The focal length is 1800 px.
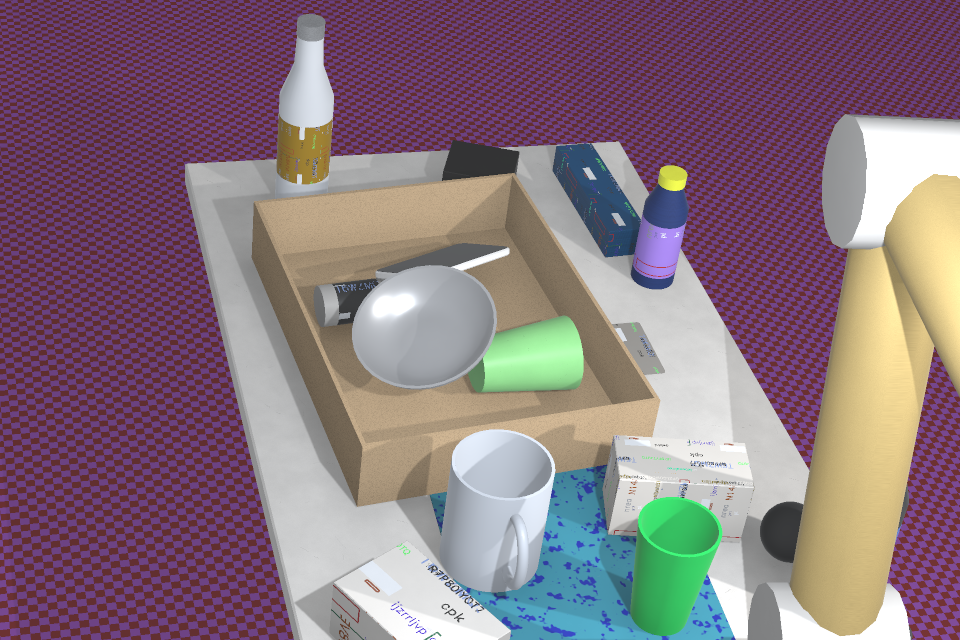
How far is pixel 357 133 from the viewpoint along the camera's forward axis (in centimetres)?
333.0

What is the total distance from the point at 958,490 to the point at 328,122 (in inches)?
49.24

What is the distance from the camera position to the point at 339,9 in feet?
12.126

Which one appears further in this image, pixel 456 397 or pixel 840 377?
pixel 456 397

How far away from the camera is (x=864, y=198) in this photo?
1.236m

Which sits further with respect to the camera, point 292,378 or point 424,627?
point 292,378

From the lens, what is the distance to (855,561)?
1368 millimetres

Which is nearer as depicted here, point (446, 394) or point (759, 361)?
point (446, 394)

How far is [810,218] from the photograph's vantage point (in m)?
3.270

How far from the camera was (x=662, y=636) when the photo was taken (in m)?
1.590

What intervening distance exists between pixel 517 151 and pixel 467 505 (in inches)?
25.73

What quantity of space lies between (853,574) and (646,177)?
2000 mm

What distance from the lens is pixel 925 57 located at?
150.00 inches

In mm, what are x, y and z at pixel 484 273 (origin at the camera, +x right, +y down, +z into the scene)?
(5, -51, 1984)

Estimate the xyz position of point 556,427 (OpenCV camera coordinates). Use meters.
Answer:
(0.073, 0.102, 1.704)

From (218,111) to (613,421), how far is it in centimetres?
179.1

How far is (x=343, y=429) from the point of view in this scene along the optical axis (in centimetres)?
168.8
